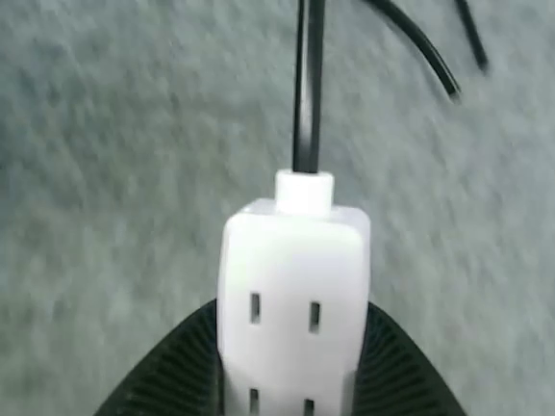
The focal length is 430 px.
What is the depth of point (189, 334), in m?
0.105
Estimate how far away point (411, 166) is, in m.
0.186
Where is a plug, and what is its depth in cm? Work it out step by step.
Pixel: (293, 278)
Opposite edges: (217, 299), (366, 313)
Apparent size = sqrt((366 - 217)^2 + (313 - 299)^2) = 150 px
Real size: about 3.6 cm
Depth = focal length * real size / apparent size = 430 * 3.6 / 150 = 10.3 cm
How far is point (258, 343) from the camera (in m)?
0.105
